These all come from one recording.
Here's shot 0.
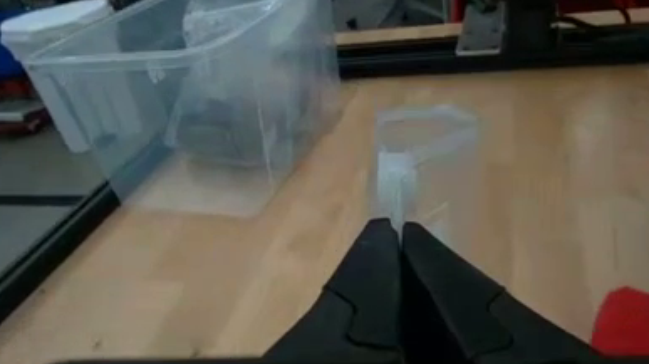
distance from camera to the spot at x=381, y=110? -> 56.8 cm
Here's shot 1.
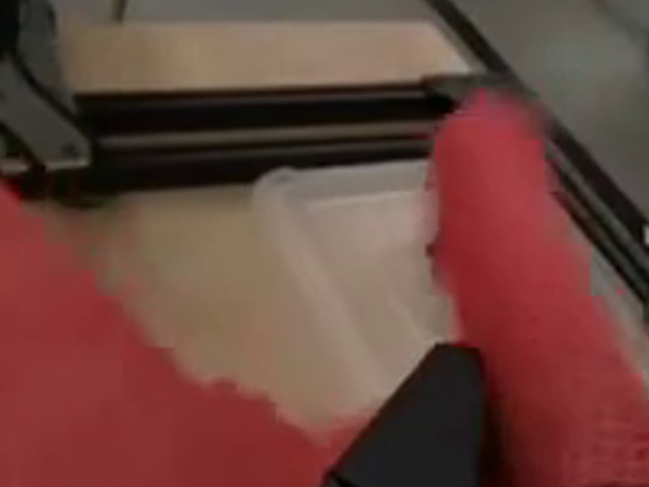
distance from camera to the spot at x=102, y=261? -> 56.4 cm
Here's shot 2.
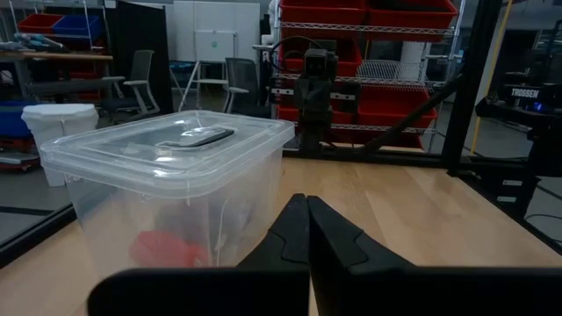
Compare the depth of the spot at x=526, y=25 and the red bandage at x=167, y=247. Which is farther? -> the spot at x=526, y=25
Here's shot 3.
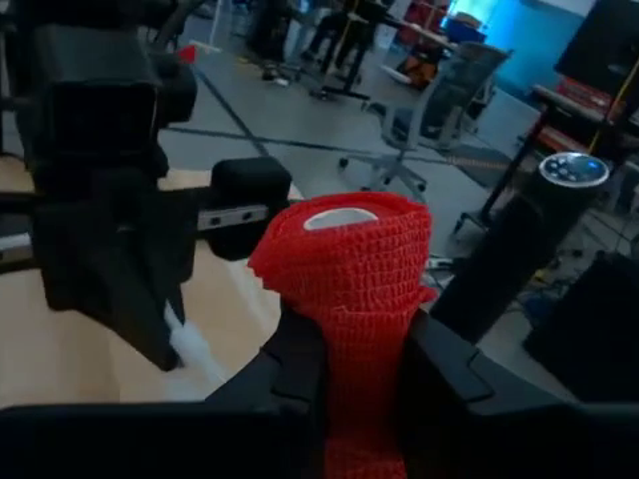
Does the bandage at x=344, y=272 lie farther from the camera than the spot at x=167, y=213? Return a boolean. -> false
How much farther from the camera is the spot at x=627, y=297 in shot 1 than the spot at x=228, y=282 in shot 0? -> 21.6 cm
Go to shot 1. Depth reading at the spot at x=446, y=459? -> 7.8 cm
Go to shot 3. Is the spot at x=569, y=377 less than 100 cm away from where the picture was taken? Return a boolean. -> false
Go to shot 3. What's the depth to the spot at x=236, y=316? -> 50.0 cm
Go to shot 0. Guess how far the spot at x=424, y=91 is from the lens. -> 58.3 cm
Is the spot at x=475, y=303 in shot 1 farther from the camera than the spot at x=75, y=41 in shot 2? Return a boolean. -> false
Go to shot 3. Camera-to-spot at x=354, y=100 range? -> 491.1 cm
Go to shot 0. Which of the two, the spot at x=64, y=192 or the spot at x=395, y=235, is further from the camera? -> the spot at x=64, y=192
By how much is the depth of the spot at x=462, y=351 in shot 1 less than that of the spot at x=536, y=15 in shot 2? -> 462.0 cm
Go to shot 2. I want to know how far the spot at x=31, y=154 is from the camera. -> 252.8 cm
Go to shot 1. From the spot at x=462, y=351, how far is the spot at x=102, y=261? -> 48.0 cm
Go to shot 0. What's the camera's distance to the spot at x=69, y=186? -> 229.9 cm
